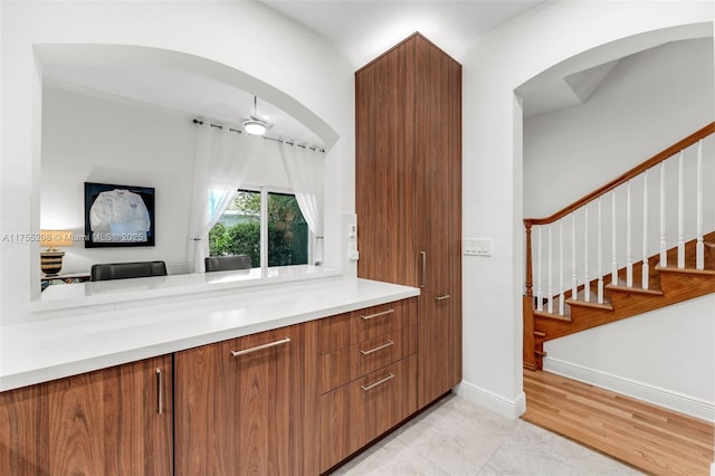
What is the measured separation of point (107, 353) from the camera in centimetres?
86

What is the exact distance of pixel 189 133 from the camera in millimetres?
3967

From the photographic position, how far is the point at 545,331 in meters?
2.63

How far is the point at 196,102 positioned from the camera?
138 inches

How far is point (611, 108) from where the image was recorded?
3.06 m

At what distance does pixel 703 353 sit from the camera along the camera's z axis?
1.95 meters

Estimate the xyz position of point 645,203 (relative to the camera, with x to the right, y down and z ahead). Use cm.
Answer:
(221, -26, 229)

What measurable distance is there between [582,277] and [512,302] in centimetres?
175

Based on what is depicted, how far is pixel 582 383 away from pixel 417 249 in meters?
1.91

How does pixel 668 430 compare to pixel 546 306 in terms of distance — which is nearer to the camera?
pixel 668 430

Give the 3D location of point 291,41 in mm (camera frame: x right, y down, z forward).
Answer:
(-437, -1288, 1956)

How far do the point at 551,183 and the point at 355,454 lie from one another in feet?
11.4

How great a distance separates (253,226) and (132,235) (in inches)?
59.3

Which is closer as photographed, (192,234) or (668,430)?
(668,430)

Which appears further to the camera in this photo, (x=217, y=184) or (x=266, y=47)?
(x=217, y=184)

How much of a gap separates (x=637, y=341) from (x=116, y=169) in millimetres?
5305

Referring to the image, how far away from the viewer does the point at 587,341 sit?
2.45 meters

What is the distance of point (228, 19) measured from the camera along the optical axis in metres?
1.68

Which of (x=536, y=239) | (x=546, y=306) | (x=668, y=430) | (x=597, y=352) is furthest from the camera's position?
(x=536, y=239)

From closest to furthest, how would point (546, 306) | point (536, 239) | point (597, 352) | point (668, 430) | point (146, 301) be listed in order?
point (146, 301) < point (668, 430) < point (597, 352) < point (546, 306) < point (536, 239)

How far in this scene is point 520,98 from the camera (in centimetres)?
207

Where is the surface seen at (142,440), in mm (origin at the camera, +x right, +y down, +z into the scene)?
(-668, 630, 925)

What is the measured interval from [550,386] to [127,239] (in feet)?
15.1
